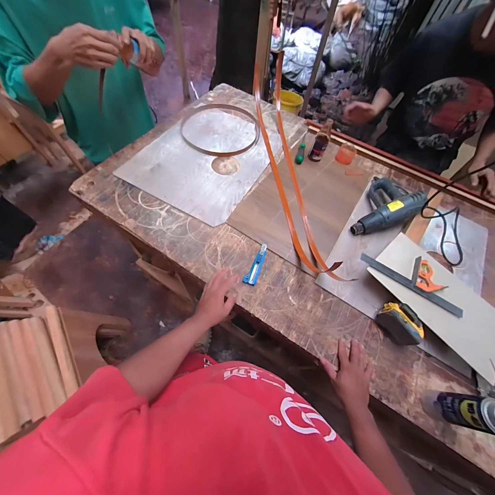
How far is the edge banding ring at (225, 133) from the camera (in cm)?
103.1
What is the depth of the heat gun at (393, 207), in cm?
81.2
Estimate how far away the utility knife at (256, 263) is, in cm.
70.8
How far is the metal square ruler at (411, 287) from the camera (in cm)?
64.0
